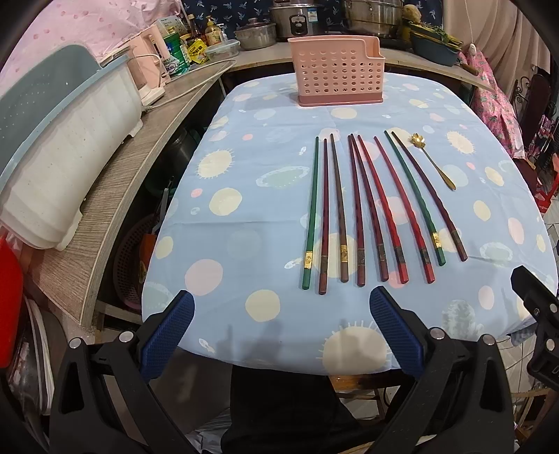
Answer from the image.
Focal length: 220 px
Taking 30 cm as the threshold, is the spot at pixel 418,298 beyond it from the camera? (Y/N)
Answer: N
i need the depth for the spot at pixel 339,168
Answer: roughly 28 cm
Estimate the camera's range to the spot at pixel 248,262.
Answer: roughly 23 cm
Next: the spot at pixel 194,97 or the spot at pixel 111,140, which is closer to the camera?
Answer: the spot at pixel 111,140
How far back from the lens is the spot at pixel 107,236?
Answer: roughly 21 cm
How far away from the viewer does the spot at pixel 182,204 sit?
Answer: roughly 30 cm
